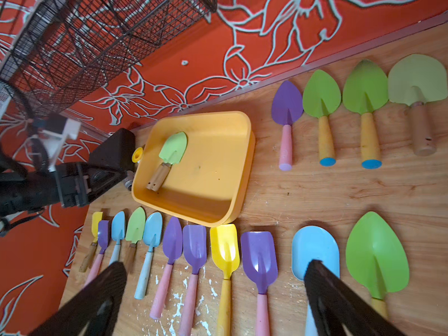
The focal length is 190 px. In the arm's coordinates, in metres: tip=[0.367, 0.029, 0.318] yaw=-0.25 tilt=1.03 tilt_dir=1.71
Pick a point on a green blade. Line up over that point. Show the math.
Green blade: at (377, 261)
Spot straight below the gripper: (310, 264)
Offset right in the picture ≈ 0.093 m
Offset up in the picture ≈ 0.004 m
Picture right, in the arm's axes = (cos(yaw), sin(yaw)) = (cos(-0.25), sin(-0.25)) = (0.969, -0.247)
Picture up, in the arm's axes = (-sin(yaw), cos(yaw)) = (0.247, 0.969)
Move = offset right × picture right + offset up × picture up = 0.093 × (0.969, -0.247) + 0.004 × (0.247, 0.969) = (0.091, -0.019) m
New position = tip + move = (0.367, 0.029) + (0.091, -0.019) = (0.458, 0.010) m
Length of the move = √(0.091² + (-0.019)²) = 0.093 m
Lined up before moving (within 0.02 m)? 0.093 ≥ 0.02, so no
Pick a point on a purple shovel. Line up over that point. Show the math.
Purple shovel: at (259, 263)
Spot straight below the gripper: (310, 264)
Offset right in the picture ≈ -0.090 m
Offset up in the picture ≈ 0.002 m
Picture right, in the arm's axes = (cos(yaw), sin(yaw)) = (cos(-0.25), sin(-0.25)) = (0.969, -0.247)
Picture up, in the arm's axes = (-sin(yaw), cos(yaw)) = (0.247, 0.969)
Move = offset right × picture right + offset up × picture up = -0.090 × (0.969, -0.247) + 0.002 × (0.247, 0.969) = (-0.087, 0.024) m
New position = tip + move = (0.367, 0.029) + (-0.087, 0.024) = (0.280, 0.053) m
Length of the move = √((-0.087)² + 0.024²) = 0.090 m
Lined up before moving (within 0.02 m)? 0.090 ≥ 0.02, so no
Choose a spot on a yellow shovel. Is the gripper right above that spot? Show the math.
Yellow shovel: at (224, 239)
Spot straight below the gripper: (310, 264)
Offset right in the picture ≈ -0.165 m
Offset up in the picture ≈ 0.045 m
Picture right, in the arm's axes = (cos(yaw), sin(yaw)) = (cos(-0.25), sin(-0.25)) = (0.969, -0.247)
Picture up, in the arm's axes = (-sin(yaw), cos(yaw)) = (0.247, 0.969)
Move = offset right × picture right + offset up × picture up = -0.165 × (0.969, -0.247) + 0.045 × (0.247, 0.969) = (-0.149, 0.084) m
New position = tip + move = (0.367, 0.029) + (-0.149, 0.084) = (0.218, 0.113) m
Length of the move = √((-0.149)² + 0.084²) = 0.171 m
Lined up (within 0.02 m)? 0.171 ≥ 0.02, so no
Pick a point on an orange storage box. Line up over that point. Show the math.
Orange storage box: at (202, 193)
Spot straight below the gripper: (310, 264)
Offset right in the picture ≈ -0.237 m
Offset up in the picture ≈ 0.158 m
Picture right, in the arm's axes = (cos(yaw), sin(yaw)) = (cos(-0.25), sin(-0.25)) = (0.969, -0.247)
Picture up, in the arm's axes = (-sin(yaw), cos(yaw)) = (0.247, 0.969)
Move = offset right × picture right + offset up × picture up = -0.237 × (0.969, -0.247) + 0.158 × (0.247, 0.969) = (-0.191, 0.212) m
New position = tip + move = (0.367, 0.029) + (-0.191, 0.212) = (0.176, 0.241) m
Length of the move = √((-0.191)² + 0.212²) = 0.285 m
Lined up before moving (within 0.02 m)? 0.285 ≥ 0.02, so no
